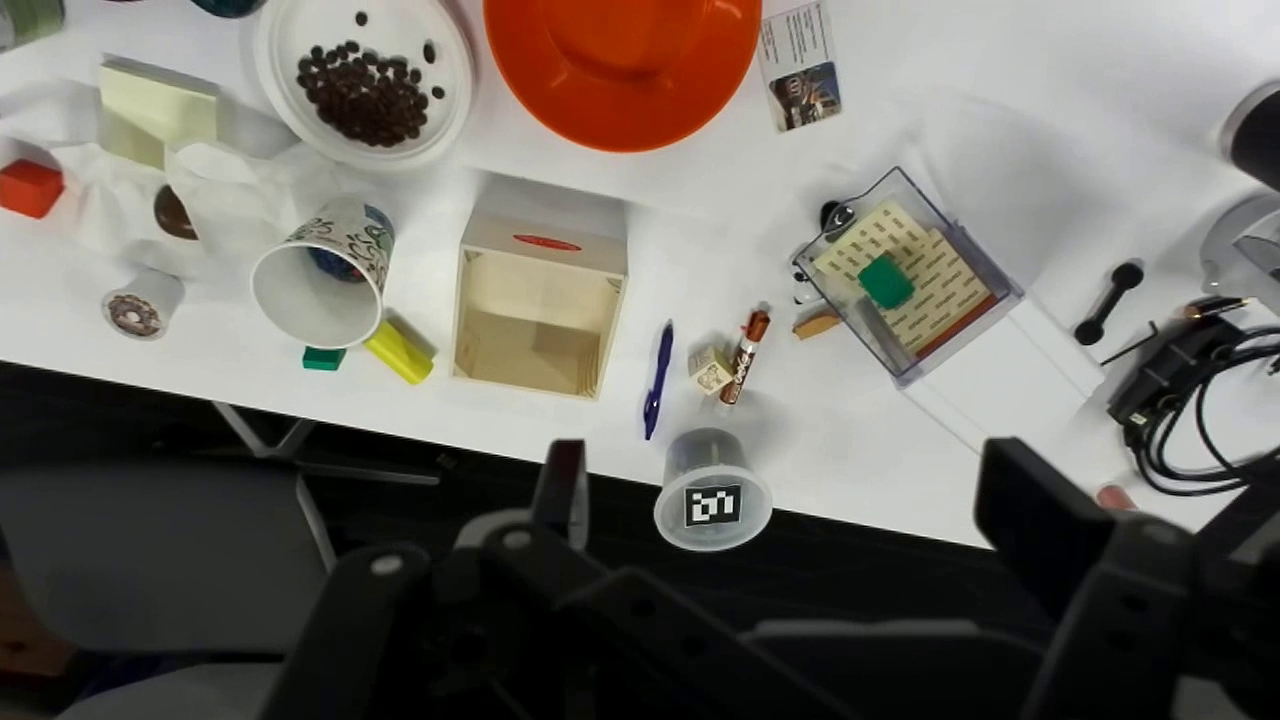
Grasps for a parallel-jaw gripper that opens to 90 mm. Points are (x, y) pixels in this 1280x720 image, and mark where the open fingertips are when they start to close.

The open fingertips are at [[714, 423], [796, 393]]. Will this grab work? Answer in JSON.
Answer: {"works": false, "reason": "misses"}

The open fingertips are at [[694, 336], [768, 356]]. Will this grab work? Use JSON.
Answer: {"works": true}

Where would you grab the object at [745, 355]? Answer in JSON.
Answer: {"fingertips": [[683, 373], [770, 340]]}

